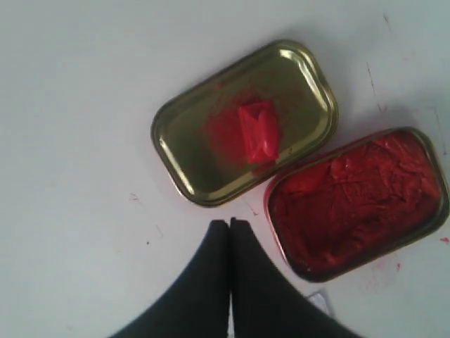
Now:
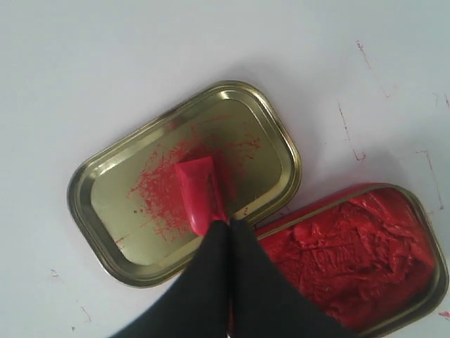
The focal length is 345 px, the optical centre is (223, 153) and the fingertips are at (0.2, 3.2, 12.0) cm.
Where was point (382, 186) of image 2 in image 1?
[401, 128]
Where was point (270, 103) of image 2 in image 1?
[314, 60]
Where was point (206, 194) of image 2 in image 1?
[264, 133]
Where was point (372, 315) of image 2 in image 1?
[389, 235]
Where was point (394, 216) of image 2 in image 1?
[408, 155]
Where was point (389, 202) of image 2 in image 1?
[405, 143]
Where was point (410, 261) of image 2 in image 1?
[420, 193]
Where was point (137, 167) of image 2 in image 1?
[204, 111]
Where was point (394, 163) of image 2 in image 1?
[409, 114]
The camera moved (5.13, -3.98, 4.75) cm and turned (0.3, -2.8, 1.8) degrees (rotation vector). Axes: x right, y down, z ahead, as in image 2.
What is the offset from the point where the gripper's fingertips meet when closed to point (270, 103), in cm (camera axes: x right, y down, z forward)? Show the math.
Match in image 1: (314, 60)
Lens distortion: small
With the camera's turn undone = (314, 60) rotated by (-0.3, 2.8, -1.8) degrees = (329, 58)
Parallax in x = 329 - 270 = 59 px
Pixels from centre = 329 - 223 = 106 px
Depth = (focal length × move right - pixels from centre × move ahead) / parallax = (345 × 5.13 - 106 × 4.75) / 59 = (1769.85 - 503.5) / 59 = 1266.35 / 59 = 21.5 cm
Right of the camera = (x - centre x) × depth / focal length = (270 - 223) × 21.5 / 345 = 2.9 cm
Down from the camera = (y - centre y) × depth / focal length = (103 - 153) × 21.5 / 345 = -3.1 cm
From the fingertips = (right, down, depth) - fingertips = (2.9, -3.1, 21.5) - (0.2, 3.2, 12.0) = (2.7, -6.3, 9.5) cm
Is that point where the fingertips would close? no
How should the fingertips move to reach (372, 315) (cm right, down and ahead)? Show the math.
Match in image 1: (389, 235)
Lens distortion: small
With the camera's turn undone = (389, 235) rotated by (-0.3, 2.8, -1.8) degrees = (413, 233)
Parallax in y = 233 - 315 = -82 px
Pixels from centre = 233 - 153 = 80 px
Depth = (focal length × move down - pixels from centre × move ahead) / parallax = (345 × (-3.98) - 80 × 4.75) / (-82) = (-1373.1 - 380) / (-82) = -1753.1 / (-82) = 21.4 cm
Right of the camera ≈ 9.0 cm
Down from the camera ≈ 9.9 cm
From the fingertips = (right, down, depth) - fingertips = (9.0, 9.9, 21.4) - (0.2, 3.2, 12.0) = (8.8, 6.7, 9.4) cm
Is that point where the fingertips would close? no
